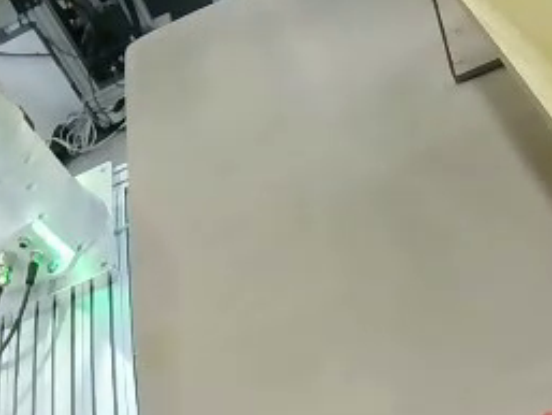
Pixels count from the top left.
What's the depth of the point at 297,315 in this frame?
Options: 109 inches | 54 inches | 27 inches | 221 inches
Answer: 27 inches
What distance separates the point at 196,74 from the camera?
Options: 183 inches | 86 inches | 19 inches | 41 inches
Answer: 41 inches
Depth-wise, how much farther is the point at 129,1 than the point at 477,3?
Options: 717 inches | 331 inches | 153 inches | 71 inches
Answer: 71 inches
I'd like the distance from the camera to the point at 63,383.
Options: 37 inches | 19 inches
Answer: 37 inches
